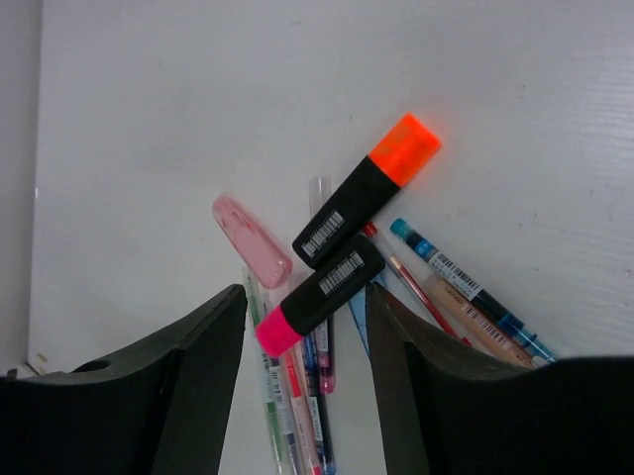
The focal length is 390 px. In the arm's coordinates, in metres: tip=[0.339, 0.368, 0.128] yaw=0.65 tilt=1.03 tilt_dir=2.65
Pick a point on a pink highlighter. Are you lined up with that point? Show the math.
Pink highlighter: pixel (264, 257)
Going straight down, the gripper lands at: (403, 275)
Gap right in the picture ~ -0.100 m
Gap up in the picture ~ 0.011 m
Picture right, in the arm's axes = (cos(yaw), sin(yaw)) = (cos(0.65), sin(0.65)) = (0.796, 0.605)
Picture up, in the arm's axes = (-sin(yaw), cos(yaw)) = (-0.605, 0.796)
Move = gap right * picture right + gap up * picture up = -0.100 * (0.796, 0.605) + 0.011 * (-0.605, 0.796) = (-0.086, -0.052) m
Target = tip + move = (0.339, 0.368) + (-0.086, -0.052) = (0.253, 0.316) m
Length of the move = sqrt((-0.086)**2 + (-0.052)**2) = 0.100 m
Lined up (within 0.02 m)? 0.100 >= 0.02, so no
